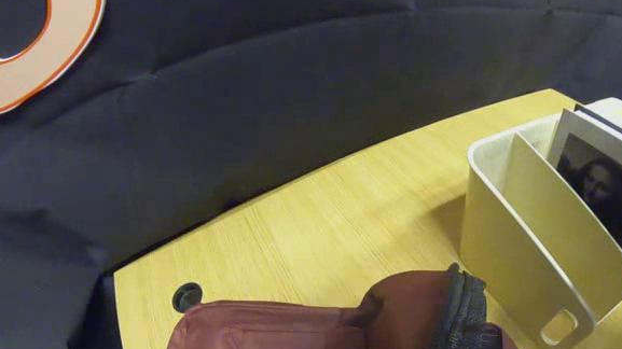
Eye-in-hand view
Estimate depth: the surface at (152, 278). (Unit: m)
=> about 0.531 m
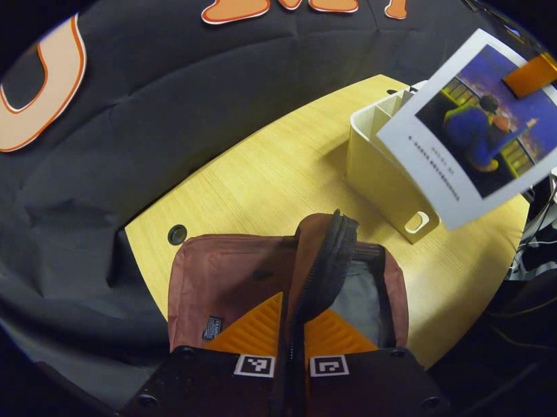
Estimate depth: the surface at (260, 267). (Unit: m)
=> about 0.340 m
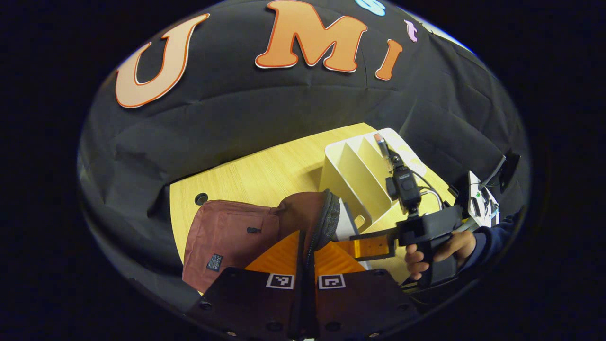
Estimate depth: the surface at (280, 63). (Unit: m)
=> about 0.297 m
